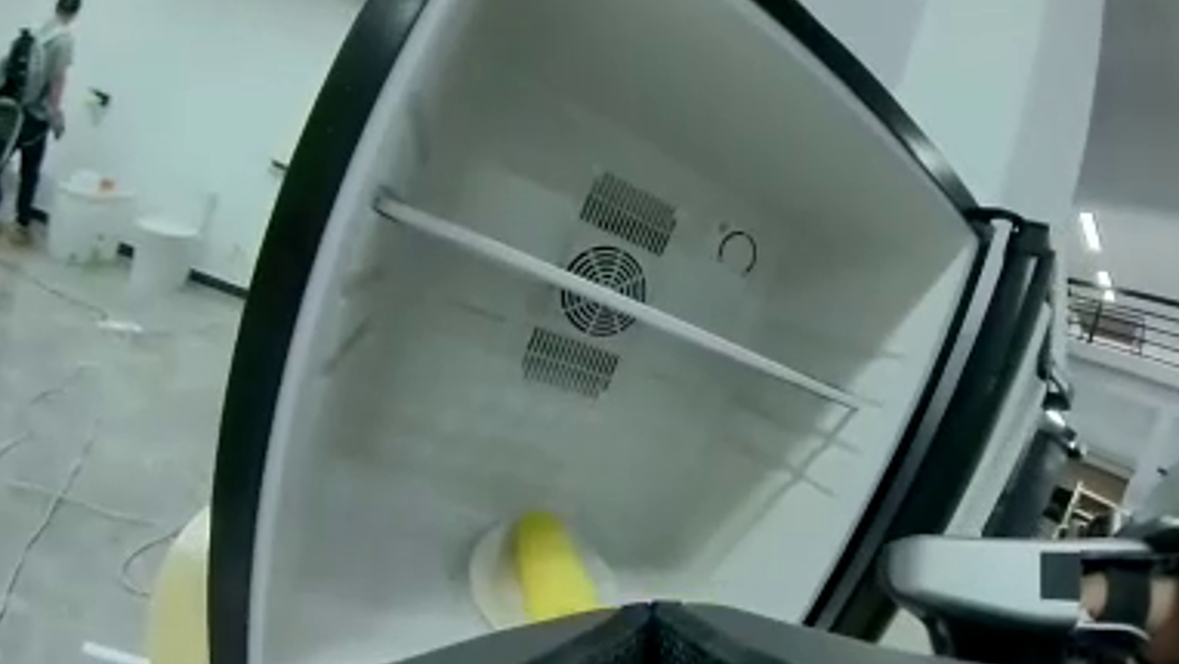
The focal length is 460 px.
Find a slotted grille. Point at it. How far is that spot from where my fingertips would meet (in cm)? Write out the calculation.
Where the fingertips would meet: pixel (671, 596), depth ~ 11.0 cm
Slotted grille: pixel (624, 211), depth ~ 40.2 cm
Ahead = object depth - fingertip depth = 40.2 - 11.0 = 29.2 cm
Right of the fingertips ~ -2.1 cm
Down from the fingertips ~ -20.7 cm
Total distance = sqrt(ahead**2 + right**2 + down**2) = sqrt(29.2**2 + (-2.1)**2 + (-20.7)**2) = 35.9 cm
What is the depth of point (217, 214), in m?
2.14
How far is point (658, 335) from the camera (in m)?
0.45
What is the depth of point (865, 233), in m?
0.36
